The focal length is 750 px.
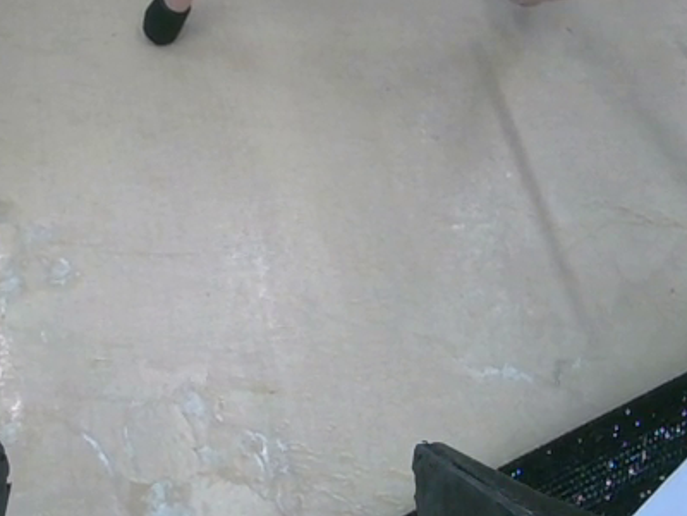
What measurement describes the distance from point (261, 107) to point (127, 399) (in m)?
0.155

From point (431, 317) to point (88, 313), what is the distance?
149 mm

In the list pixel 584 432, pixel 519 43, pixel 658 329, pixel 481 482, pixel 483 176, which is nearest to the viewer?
pixel 481 482

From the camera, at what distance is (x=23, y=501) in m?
0.283

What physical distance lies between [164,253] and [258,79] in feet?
0.338

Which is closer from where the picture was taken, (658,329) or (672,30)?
(658,329)

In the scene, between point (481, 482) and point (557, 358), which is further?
point (557, 358)

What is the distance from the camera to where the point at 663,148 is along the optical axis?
369 millimetres

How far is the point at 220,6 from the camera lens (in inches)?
15.34

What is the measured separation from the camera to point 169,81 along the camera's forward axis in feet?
1.210

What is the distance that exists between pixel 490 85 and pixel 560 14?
57 mm

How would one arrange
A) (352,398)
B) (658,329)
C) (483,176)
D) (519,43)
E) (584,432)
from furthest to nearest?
(519,43) > (483,176) > (658,329) > (352,398) > (584,432)

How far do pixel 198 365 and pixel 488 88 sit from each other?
0.193 meters

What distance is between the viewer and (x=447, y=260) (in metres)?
0.339

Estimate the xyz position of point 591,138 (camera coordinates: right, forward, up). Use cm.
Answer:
(11.2, 36.9, 5.5)

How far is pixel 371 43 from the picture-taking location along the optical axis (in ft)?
1.260

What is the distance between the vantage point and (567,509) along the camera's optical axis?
107 mm

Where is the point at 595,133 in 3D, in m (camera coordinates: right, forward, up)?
(0.114, 0.370, 0.057)

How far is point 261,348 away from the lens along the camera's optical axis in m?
0.317

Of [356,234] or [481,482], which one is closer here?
[481,482]

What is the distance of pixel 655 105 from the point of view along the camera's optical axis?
378 mm

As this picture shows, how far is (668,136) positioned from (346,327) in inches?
6.95

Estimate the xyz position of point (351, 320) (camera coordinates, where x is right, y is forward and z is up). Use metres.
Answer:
(0.002, 0.324, -0.027)
